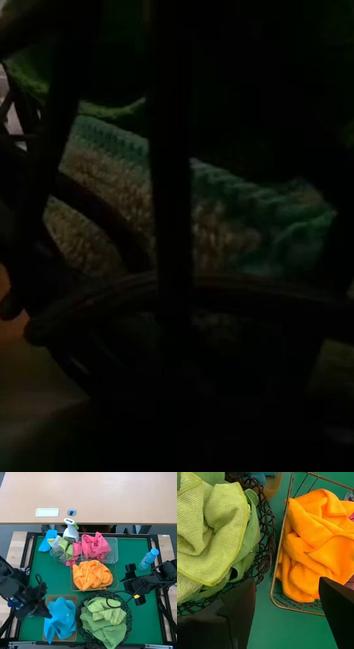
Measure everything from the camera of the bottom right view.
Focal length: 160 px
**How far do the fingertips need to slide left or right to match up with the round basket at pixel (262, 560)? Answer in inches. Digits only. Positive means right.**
-1.1

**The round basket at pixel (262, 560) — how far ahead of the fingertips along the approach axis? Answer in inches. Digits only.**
8.0

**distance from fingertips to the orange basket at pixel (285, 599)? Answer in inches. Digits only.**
11.6

